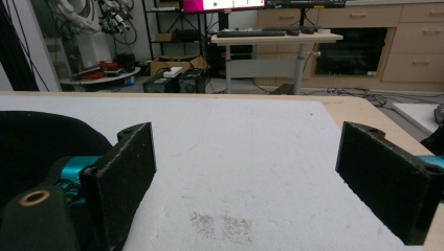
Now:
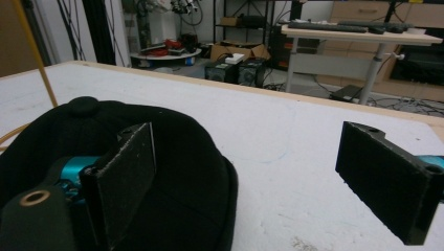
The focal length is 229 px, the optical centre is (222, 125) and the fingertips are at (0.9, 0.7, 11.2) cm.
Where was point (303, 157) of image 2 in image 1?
[212, 145]
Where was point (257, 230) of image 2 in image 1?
[158, 214]
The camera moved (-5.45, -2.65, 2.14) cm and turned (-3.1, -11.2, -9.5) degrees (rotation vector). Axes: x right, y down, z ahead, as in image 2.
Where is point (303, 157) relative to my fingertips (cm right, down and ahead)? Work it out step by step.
Match in image 1: (212, 145)
Lens distortion: small
Corrected for the turn = (212, 145) rotated by (3.1, 11.2, 9.5) degrees = (255, 135)
Parallax in x = 255 - 303 = -48 px
Pixels from centre = 255 - 222 = 33 px
Depth = (focal length * move right - pixels from centre * move ahead) / parallax = (229 * (-5.45) - 33 * 2.14) / (-48) = (-1248.05 - 70.62) / (-48) = -1318.67 / (-48) = 27.5 cm
Right of the camera = (x - centre x) * depth / focal length = (303 - 222) * 27.5 / 229 = 9.7 cm
Down from the camera = (y - centre y) * depth / focal length = (157 - 125) * 27.5 / 229 = 3.8 cm
From the fingertips = (right, down, depth) - fingertips = (9.7, 3.8, 27.5) - (0.9, 0.7, 11.2) = (8.8, 3.1, 16.3) cm
Between the fingers? no
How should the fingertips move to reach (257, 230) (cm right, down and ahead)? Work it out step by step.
Match in image 1: (158, 214)
Lens distortion: small
Corrected for the turn = (158, 214) rotated by (3.1, 11.2, 9.5) degrees = (193, 189)
Parallax in x = 193 - 257 = -64 px
Pixels from centre = 193 - 222 = -29 px
Depth = (focal length * move right - pixels from centre * move ahead) / parallax = (229 * (-5.45) - (-29) * 2.14) / (-64) = (-1248.05 - (-62.06)) / (-64) = -1185.99 / (-64) = 18.5 cm
Right of the camera ~ 2.9 cm
Down from the camera ~ 8.7 cm
From the fingertips = (right, down, depth) - fingertips = (2.9, 8.7, 18.5) - (0.9, 0.7, 11.2) = (2.0, 8.0, 7.3) cm
Between the fingers? no
